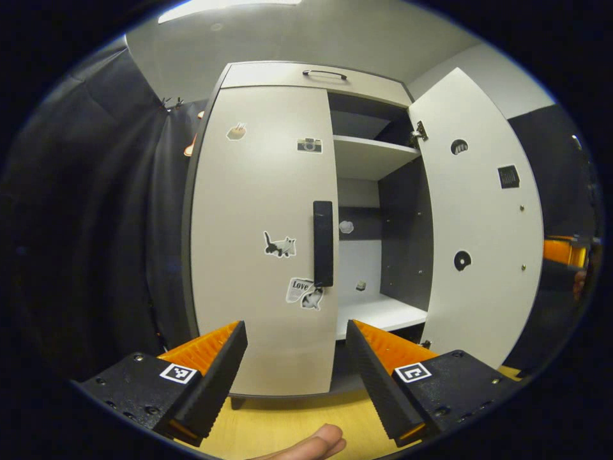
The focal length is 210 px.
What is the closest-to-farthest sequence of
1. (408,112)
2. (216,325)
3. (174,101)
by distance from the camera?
1. (216,325)
2. (408,112)
3. (174,101)

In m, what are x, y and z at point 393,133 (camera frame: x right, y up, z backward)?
(0.260, 0.323, -0.501)

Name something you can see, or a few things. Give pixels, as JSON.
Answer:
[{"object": "wooden table", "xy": [283, 425]}, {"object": "cabinet", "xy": [272, 73]}]

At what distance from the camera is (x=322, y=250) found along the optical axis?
290 mm

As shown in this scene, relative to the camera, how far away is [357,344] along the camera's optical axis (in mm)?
110

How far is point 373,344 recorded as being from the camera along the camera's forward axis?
10.1cm

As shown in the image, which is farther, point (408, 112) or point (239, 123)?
point (408, 112)

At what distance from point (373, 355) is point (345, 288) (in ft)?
1.863

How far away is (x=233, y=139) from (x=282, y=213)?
18.1cm

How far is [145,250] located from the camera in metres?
0.656

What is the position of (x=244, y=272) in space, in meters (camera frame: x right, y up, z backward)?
(-0.097, -0.076, -0.302)

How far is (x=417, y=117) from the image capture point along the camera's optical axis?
0.379 meters

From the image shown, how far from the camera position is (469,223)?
293 millimetres

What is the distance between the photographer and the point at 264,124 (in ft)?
1.078

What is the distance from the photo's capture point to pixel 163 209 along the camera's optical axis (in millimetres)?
684

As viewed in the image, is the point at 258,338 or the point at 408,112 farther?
the point at 408,112

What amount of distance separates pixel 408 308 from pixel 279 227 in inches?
16.44

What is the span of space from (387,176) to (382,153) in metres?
0.159
